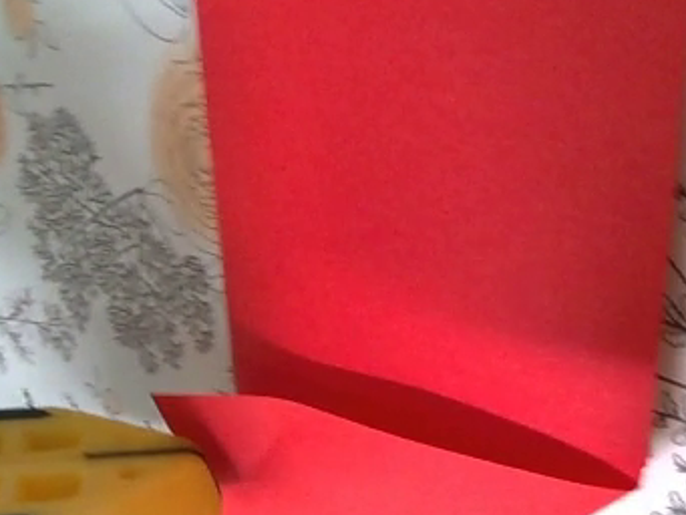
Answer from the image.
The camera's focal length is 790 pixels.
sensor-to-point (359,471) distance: 0.150 m.
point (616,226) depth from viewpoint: 0.104 m.
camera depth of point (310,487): 0.160 m.
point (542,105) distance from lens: 0.108 m.
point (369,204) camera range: 0.136 m.
